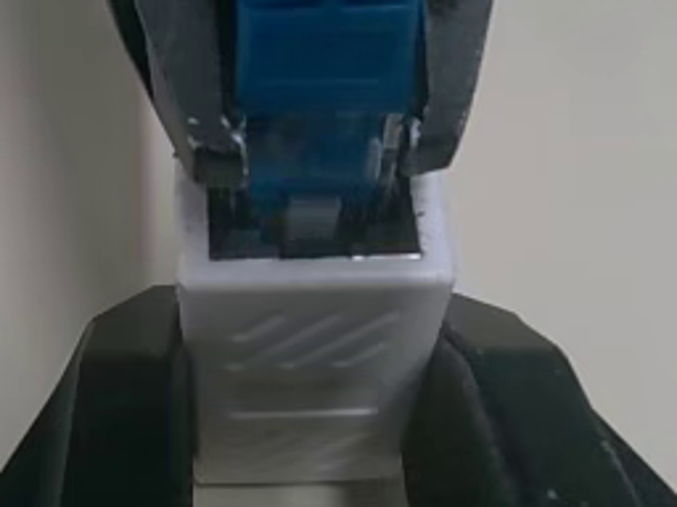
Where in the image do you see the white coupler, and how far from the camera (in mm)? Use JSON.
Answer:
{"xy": [318, 304], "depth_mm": 78}

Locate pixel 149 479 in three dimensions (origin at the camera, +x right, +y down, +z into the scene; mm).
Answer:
(-12, 15, 68)

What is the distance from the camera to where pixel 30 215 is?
0.11 m

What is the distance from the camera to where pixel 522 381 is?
3.09 inches

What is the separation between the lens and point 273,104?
0.229 ft

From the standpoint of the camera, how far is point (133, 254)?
0.11 m

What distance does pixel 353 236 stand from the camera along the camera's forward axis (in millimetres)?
79

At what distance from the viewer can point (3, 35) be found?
12.3 centimetres

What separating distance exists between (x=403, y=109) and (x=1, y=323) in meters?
0.06

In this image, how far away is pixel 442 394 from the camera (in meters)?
0.08

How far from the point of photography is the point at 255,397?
86 mm

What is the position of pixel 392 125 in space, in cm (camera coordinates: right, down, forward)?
(0.4, -0.9, 7.4)
